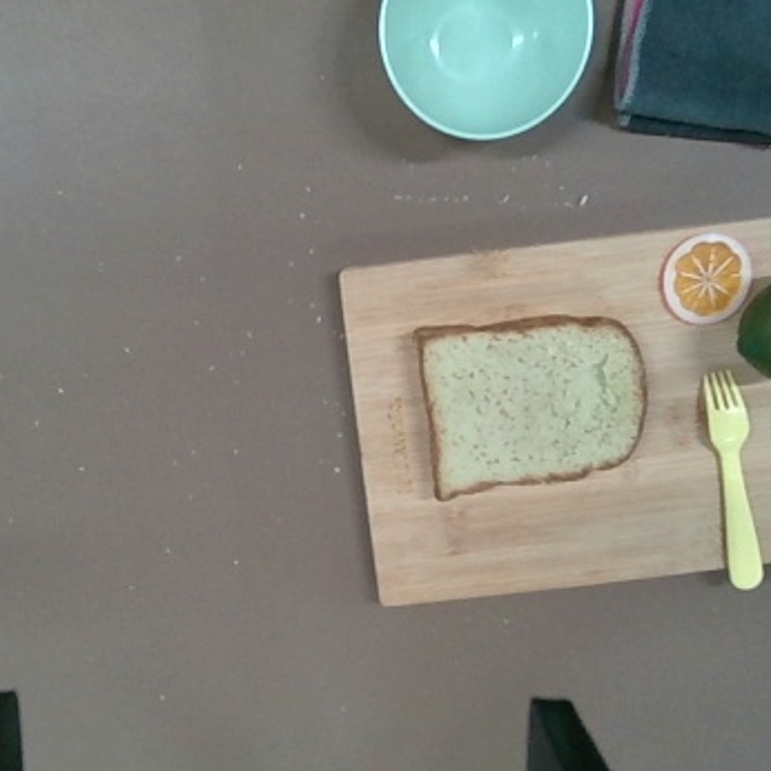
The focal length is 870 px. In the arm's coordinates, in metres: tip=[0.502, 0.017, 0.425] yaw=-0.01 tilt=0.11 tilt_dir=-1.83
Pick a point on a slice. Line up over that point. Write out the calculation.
Slice: at (535, 399)
Going straight down, the gripper lands at: (333, 355)
Error right in the picture ≈ 0.130 m
Error up in the picture ≈ -0.025 m
Picture right, in the arm's axes = (cos(yaw), sin(yaw)) = (cos(-0.01), sin(-0.01)) = (1.000, -0.010)
Picture up, in the arm's axes = (-sin(yaw), cos(yaw)) = (0.010, 1.000)
Move = error right · picture right + error up · picture up = 0.130 · (1.000, -0.010) + (-0.025) · (0.010, 1.000) = (0.130, -0.026) m
Target = tip + move = (0.502, 0.017) + (0.130, -0.026) = (0.632, -0.009) m
Length of the move = √(0.130² + (-0.026)²) = 0.133 m
Lined up before the move (within 0.02 m)? 0.133 ≥ 0.02, so no
